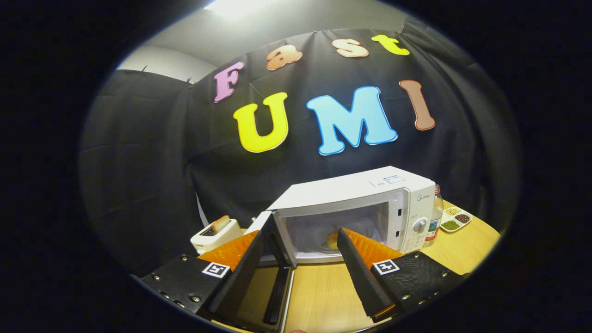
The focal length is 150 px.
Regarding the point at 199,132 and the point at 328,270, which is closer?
the point at 328,270

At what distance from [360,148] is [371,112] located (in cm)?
18.9

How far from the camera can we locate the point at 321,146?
24.89 inches

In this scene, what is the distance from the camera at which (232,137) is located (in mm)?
733

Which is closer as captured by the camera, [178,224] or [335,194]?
[335,194]

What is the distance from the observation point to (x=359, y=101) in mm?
551

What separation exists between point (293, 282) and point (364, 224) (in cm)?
31.8

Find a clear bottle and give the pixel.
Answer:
(435, 217)

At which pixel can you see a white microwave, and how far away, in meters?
(370, 203), 0.280 meters

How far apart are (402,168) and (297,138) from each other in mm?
490

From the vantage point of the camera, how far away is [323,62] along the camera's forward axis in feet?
1.845

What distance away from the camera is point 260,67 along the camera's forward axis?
0.659 m

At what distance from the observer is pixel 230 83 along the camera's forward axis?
718 mm

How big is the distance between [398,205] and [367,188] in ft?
0.299

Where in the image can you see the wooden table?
[462,252]

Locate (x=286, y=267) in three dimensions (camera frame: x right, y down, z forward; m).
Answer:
(-0.036, 0.297, 0.338)

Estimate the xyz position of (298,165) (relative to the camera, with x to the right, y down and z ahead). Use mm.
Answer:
(-10, -35, 671)

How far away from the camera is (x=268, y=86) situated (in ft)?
2.170

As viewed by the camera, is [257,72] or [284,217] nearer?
[284,217]

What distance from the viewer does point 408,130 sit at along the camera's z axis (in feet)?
1.680

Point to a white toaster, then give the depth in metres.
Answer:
(215,234), 0.395 metres
